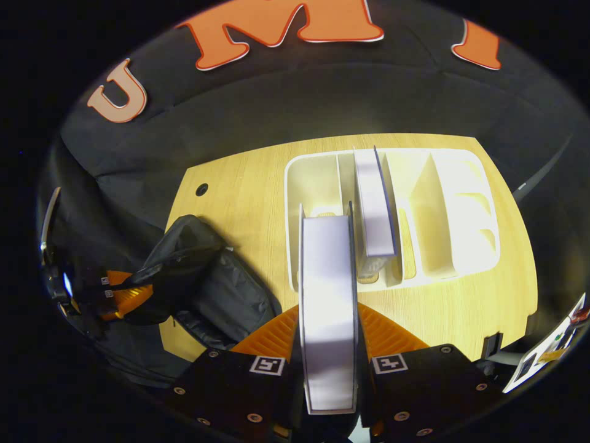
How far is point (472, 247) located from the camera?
7.92 inches

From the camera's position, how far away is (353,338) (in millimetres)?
91

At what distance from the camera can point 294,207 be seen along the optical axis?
33.6 cm

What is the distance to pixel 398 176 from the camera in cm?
32.7

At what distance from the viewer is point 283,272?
0.415m

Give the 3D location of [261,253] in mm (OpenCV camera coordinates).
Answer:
(-79, 84, 450)

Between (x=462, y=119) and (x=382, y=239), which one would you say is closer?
(x=382, y=239)

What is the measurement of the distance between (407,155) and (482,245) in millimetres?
206

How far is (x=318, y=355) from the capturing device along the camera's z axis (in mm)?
88

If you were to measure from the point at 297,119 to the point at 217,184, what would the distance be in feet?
1.109

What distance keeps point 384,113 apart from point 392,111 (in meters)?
0.022

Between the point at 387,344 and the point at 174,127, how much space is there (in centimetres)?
68.0

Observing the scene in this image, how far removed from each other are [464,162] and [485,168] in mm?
318

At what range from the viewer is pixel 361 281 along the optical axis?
34.6 cm

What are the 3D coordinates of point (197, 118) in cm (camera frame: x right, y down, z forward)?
(-28.1, -31.8, 42.7)

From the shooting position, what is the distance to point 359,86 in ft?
1.030

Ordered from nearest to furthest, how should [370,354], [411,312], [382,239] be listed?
[370,354] → [382,239] → [411,312]

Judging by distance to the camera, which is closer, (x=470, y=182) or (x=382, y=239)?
(x=382, y=239)

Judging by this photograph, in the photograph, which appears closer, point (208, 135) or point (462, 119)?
point (462, 119)

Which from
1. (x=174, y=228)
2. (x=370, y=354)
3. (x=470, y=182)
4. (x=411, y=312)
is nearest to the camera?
(x=370, y=354)

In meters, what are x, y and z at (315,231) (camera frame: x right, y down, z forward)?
(0.014, 0.007, 0.132)

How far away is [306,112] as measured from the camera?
42.7 centimetres

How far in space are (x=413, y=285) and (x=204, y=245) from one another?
0.460m
